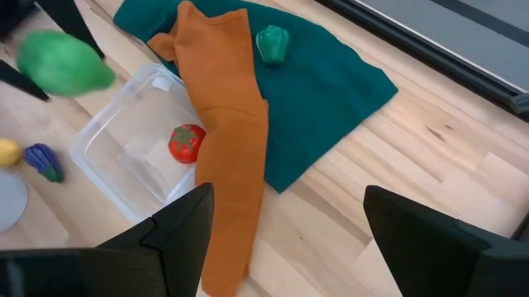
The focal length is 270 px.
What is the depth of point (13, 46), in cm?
50.6
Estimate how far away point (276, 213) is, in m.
0.359
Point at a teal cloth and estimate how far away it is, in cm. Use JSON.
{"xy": [326, 90], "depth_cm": 39.3}
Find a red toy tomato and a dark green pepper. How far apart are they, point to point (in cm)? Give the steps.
Red toy tomato: pixel (188, 134), depth ≈ 35.2 cm
Dark green pepper: pixel (273, 38), depth ≈ 38.6 cm
Gap in the image plane ≈ 18.1 cm
Depth gap = 38.6 - 35.2 = 3.4 cm
Total distance = √(gap in the image plane² + depth gap²) = √(18.1² + 3.4²) = 18.4 cm
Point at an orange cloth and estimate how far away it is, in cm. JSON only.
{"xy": [208, 42], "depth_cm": 41.2}
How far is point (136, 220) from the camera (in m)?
0.315
